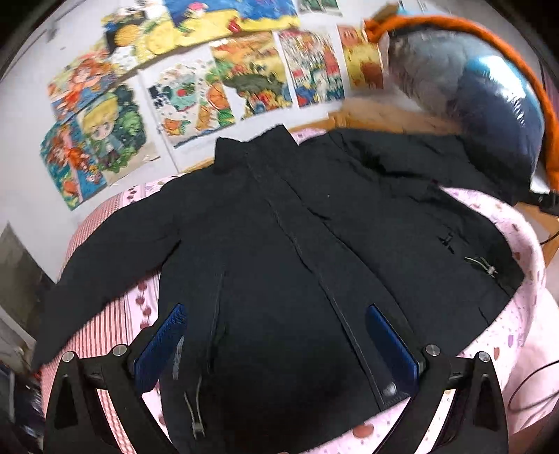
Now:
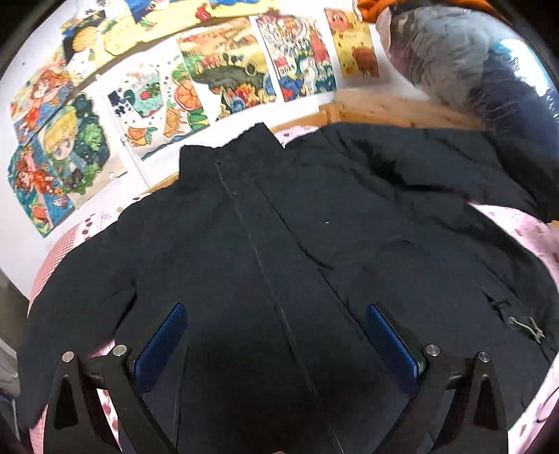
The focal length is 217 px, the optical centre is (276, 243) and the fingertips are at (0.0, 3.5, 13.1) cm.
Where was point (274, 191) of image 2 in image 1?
[290, 175]
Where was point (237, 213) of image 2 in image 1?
[261, 189]
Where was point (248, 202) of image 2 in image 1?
[270, 182]
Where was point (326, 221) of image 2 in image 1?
[328, 195]
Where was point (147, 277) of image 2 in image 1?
[189, 229]
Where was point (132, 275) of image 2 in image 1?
[178, 226]
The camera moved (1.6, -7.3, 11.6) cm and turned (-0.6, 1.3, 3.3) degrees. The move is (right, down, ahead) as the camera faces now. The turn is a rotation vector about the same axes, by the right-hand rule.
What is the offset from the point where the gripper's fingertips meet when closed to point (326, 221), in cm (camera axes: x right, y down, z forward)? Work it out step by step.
In image 1: (328, 195)
Lens distortion: too large to triangulate
Depth ≈ 28.7 cm
Right of the camera ≈ 6.9 cm
Down from the camera ≈ -2.9 cm
From the fingertips = (right, down, depth) − fingertips = (6.9, -2.9, 28.7) − (0.0, 3.5, 13.1) = (6.9, -6.4, 15.6) cm
Would the fingertips close on that exact spot? no
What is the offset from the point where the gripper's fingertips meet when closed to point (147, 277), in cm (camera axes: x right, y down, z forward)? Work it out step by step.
In image 1: (189, 229)
Lens distortion: too large to triangulate
Depth ≈ 27.3 cm
Right of the camera ≈ -18.8 cm
Down from the camera ≈ 5.0 cm
From the fingertips = (right, down, depth) − fingertips = (-18.8, 5.0, 27.3) − (0.0, 3.5, 13.1) = (-18.8, 1.5, 14.2) cm
Would the fingertips close on that exact spot? no
